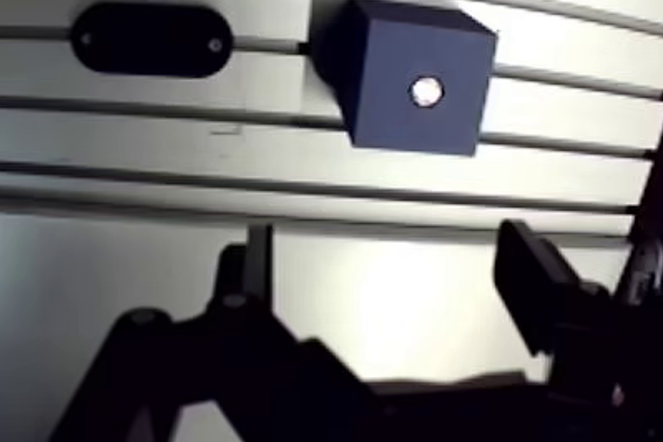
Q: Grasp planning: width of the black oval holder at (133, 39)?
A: Probably around 4.5 cm.
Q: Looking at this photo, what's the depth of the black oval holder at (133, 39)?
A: The camera is 38.3 cm from the black oval holder at (133, 39).
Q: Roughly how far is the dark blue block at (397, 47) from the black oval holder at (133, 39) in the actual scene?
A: Around 16.2 cm, point to point.
